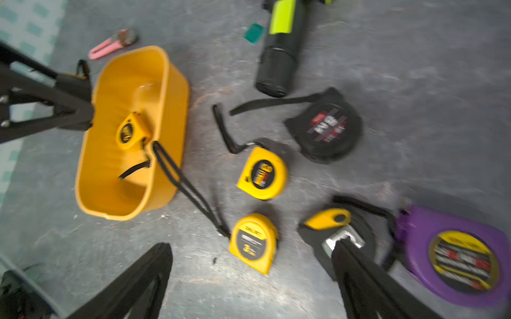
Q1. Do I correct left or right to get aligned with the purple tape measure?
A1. The answer is right.

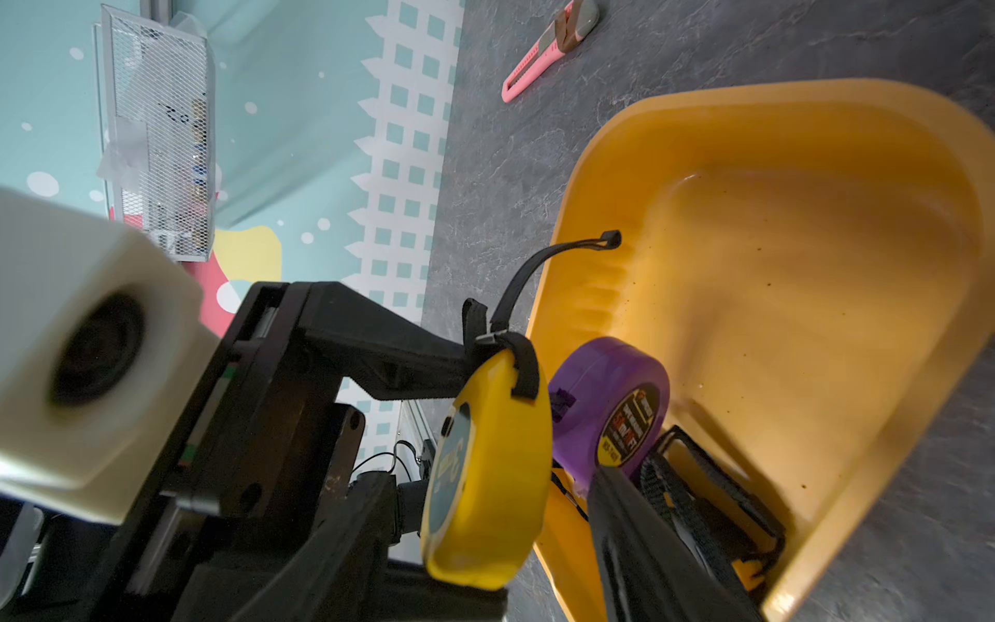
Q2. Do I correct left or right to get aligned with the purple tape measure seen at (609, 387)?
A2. The answer is right.

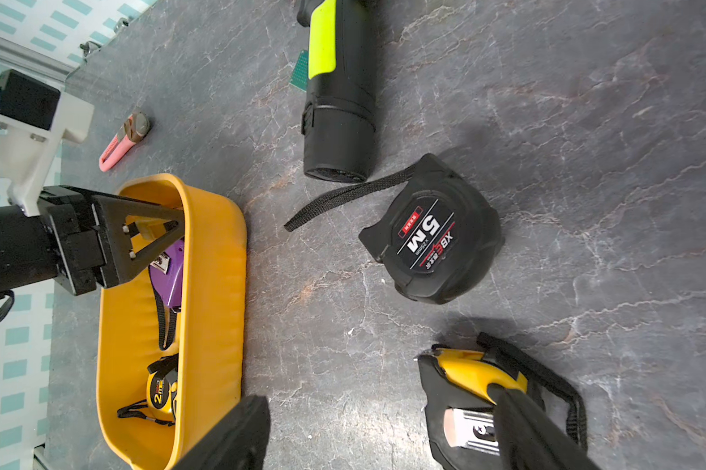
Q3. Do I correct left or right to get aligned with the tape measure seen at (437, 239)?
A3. The answer is right.

